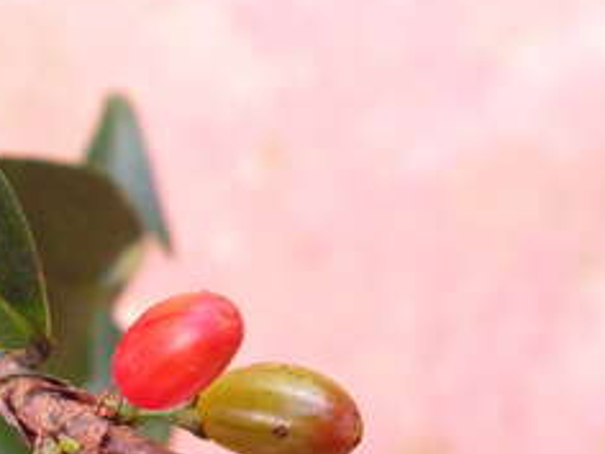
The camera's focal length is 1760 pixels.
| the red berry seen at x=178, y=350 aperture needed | 0.8 cm |
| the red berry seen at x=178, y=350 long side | 1.2 cm |
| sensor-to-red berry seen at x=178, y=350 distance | 14.7 cm |
